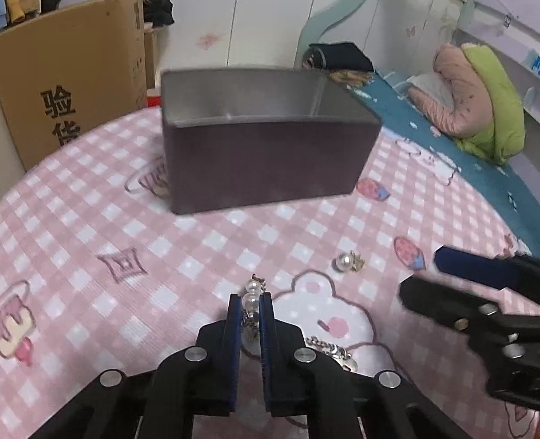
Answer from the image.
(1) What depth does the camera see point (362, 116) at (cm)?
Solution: 19.2 centimetres
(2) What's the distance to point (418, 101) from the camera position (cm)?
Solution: 127.4 centimetres
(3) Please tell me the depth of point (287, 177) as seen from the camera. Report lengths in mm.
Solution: 180 millimetres
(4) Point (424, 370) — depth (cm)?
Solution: 12.9 centimetres
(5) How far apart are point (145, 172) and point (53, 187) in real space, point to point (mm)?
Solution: 83 millimetres
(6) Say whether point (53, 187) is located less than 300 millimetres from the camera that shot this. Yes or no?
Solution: yes
